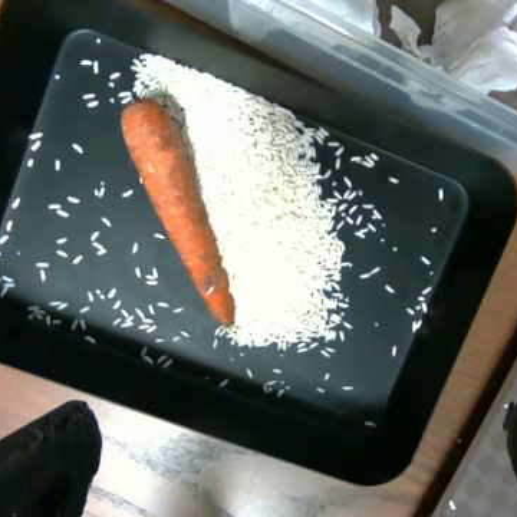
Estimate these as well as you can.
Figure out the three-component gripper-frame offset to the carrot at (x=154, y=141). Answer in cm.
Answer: left 7.3, up 2.2, forward 16.8
